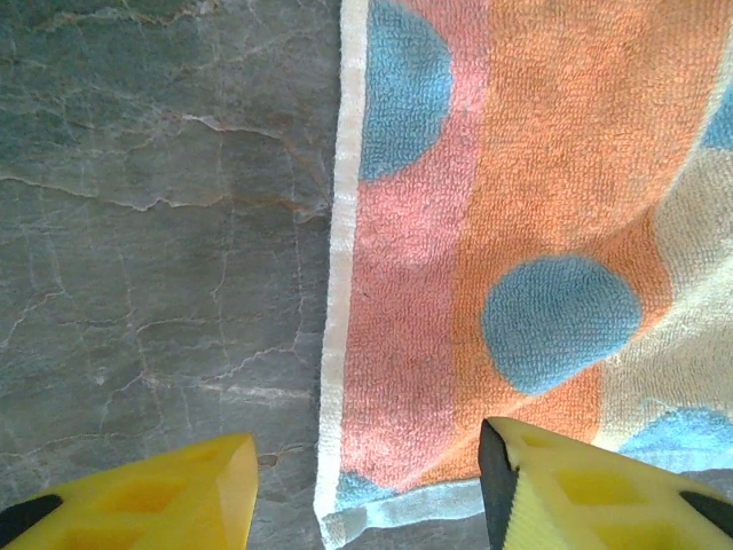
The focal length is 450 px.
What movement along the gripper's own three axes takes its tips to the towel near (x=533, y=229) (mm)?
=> right 49 millimeters, up 26 millimeters, forward 57 millimeters
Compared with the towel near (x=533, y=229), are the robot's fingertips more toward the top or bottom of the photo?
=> bottom
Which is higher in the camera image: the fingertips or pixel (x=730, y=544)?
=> the fingertips
